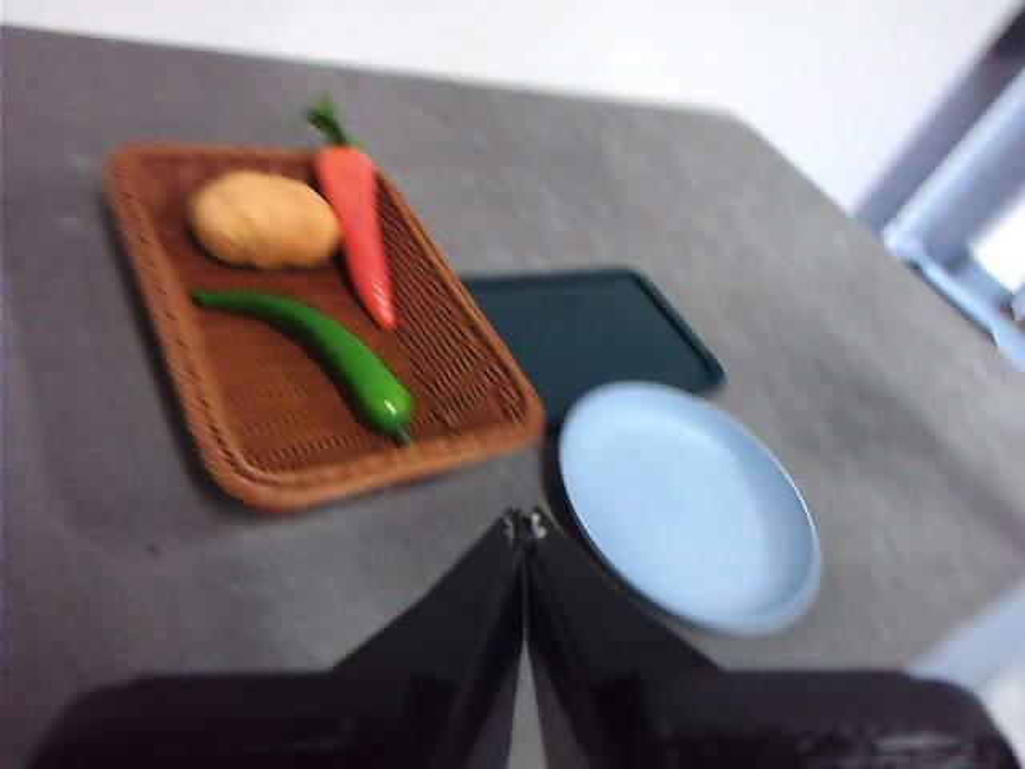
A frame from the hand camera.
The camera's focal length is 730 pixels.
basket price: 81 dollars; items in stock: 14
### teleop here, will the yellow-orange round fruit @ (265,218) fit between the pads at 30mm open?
no

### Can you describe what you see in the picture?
A brown woven basket holding a carrot, a green pepper and a yellowish potato-like item sits on a grey surface beside a dark tray and a light blue plate, with my black gripper in the foreground.

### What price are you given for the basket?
The basket's price is 81 dollars.

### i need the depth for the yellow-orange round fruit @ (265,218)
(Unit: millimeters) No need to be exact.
approximately 470mm

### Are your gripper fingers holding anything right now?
No, my gripper fingers are not holding anything.

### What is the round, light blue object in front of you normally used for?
Serving or holding food.

